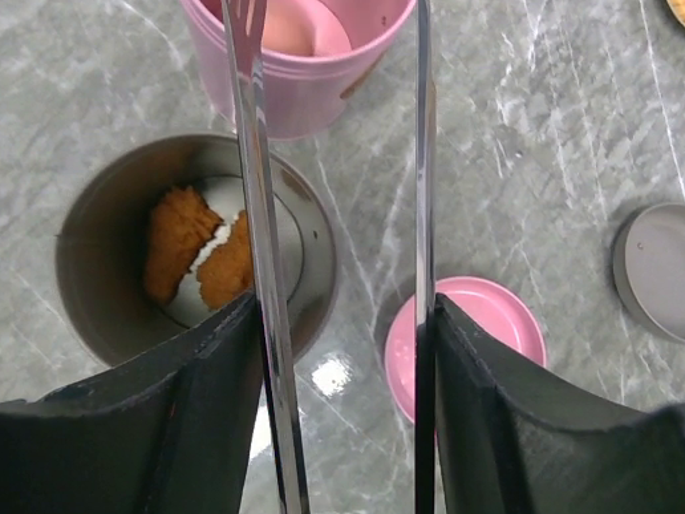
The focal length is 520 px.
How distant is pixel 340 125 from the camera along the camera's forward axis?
0.364 m

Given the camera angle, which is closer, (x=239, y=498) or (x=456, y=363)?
(x=456, y=363)

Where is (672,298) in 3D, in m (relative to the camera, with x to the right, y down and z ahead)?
(0.262, 0.033, 0.399)

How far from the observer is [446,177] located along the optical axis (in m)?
0.379

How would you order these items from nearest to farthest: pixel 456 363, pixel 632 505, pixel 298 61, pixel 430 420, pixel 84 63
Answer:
pixel 632 505 < pixel 456 363 < pixel 430 420 < pixel 298 61 < pixel 84 63

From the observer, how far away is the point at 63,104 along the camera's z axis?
1.095ft

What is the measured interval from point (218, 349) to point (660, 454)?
3.20 inches

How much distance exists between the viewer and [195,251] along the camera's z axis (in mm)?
325

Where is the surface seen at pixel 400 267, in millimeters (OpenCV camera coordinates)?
(42, 7, 375)

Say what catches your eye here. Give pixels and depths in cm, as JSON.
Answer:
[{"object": "grey cup", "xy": [85, 303], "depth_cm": 20.3}]

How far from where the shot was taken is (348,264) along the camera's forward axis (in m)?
0.369

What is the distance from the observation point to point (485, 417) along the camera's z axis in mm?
76

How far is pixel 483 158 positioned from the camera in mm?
384

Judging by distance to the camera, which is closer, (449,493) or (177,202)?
(449,493)

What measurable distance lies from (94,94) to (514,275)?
0.318 m

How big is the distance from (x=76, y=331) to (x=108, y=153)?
18.2 centimetres

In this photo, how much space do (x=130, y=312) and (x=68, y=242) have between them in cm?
8.4

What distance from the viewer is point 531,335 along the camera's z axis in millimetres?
365
